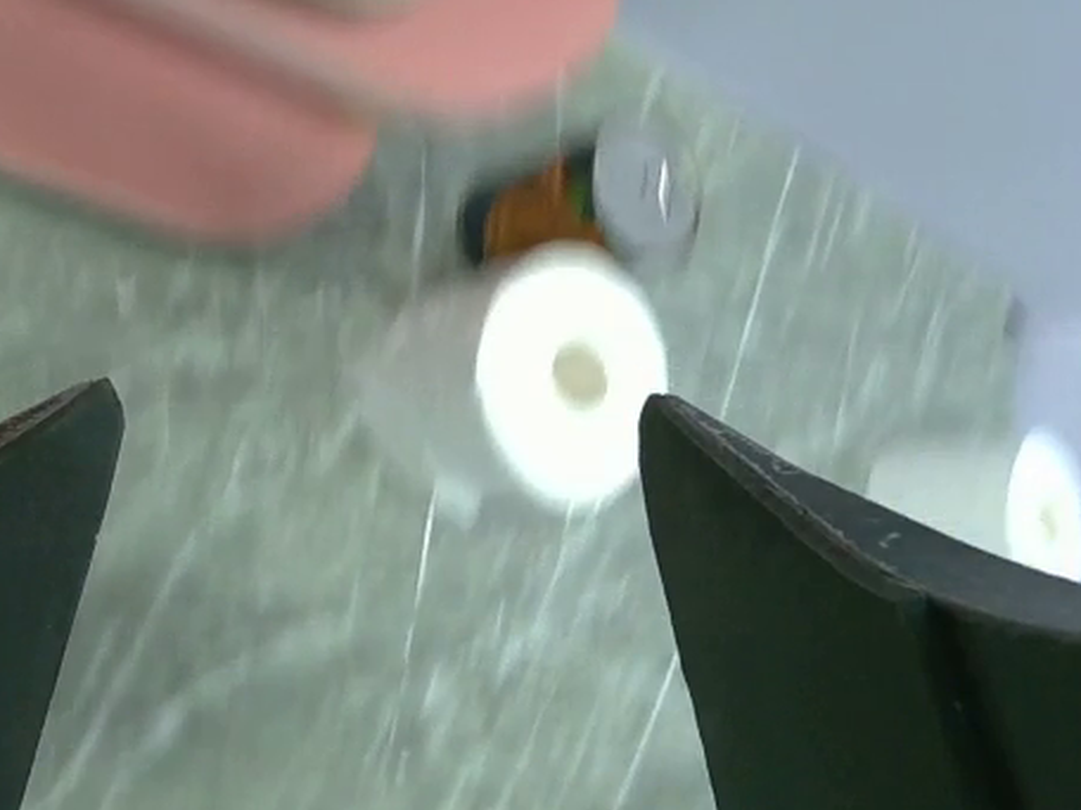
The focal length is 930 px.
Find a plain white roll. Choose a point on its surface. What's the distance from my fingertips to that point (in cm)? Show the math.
Where the fingertips would meet: pixel (374, 410), depth ≈ 14.9 cm
Plain white roll: pixel (506, 387), depth ≈ 38.7 cm
Forward = object depth - fingertip depth = 38.7 - 14.9 = 23.8 cm
Right of the fingertips ≈ 4.5 cm
Down from the fingertips ≈ 1.9 cm
Distance = √(forward² + right² + down²) = √(23.8² + 4.5² + 1.9²) = 24.3 cm
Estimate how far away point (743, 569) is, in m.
0.10
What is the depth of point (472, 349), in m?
0.39
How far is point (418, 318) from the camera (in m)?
0.44
